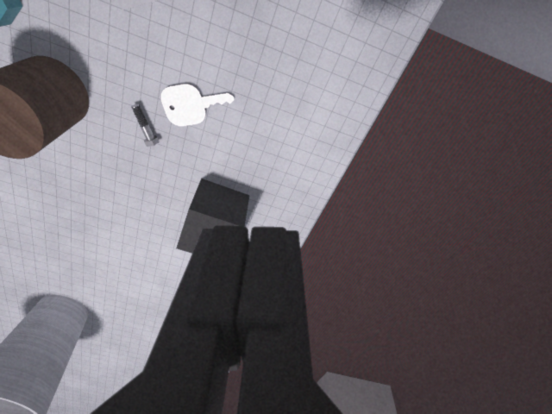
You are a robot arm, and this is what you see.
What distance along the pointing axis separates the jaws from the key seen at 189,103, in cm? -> 15.1 centimeters
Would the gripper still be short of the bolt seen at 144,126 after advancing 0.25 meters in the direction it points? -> no
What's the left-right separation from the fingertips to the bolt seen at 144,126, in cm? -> left by 9.1 centimeters
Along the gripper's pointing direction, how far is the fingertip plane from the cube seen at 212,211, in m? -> 0.118 meters
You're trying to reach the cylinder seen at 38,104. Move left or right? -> left
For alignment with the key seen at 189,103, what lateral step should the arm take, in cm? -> left by 5.9 centimeters
